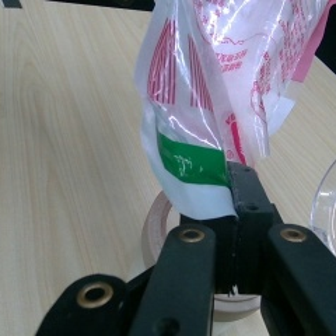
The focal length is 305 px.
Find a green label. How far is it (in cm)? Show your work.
Pixel: (190, 163)
Edge pixels: (160, 154), (226, 173)
Apparent span = sqrt((226 - 160)**2 + (173 - 154)**2) = 69 px
Actual span ~ 2.3 cm
Distance = focal length * actual span / apparent span = 305 * 2.3 / 69 = 10.2 cm
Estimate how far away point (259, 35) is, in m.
0.113
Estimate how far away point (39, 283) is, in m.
0.204
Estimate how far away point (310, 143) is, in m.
0.410
